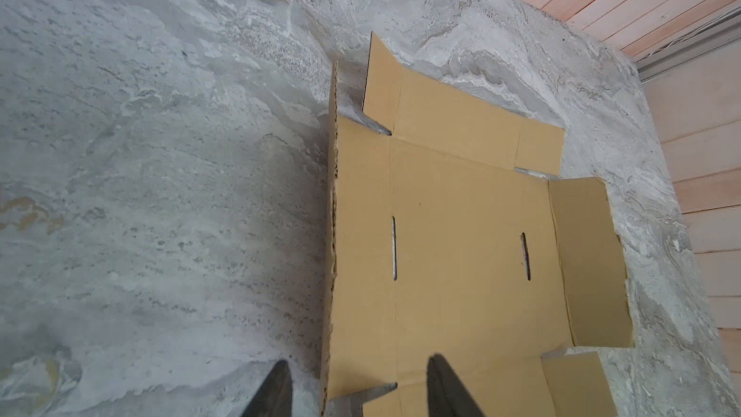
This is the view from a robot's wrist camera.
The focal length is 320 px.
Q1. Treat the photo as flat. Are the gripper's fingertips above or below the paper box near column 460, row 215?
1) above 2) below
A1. 2

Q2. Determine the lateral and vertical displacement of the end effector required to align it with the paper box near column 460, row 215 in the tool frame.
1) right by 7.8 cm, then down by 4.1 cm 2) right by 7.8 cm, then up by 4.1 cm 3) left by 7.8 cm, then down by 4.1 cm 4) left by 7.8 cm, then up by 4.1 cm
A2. 1

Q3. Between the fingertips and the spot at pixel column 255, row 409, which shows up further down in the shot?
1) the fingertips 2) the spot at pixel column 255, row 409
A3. 2

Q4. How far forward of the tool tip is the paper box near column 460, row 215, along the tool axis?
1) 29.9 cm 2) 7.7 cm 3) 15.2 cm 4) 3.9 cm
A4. 3

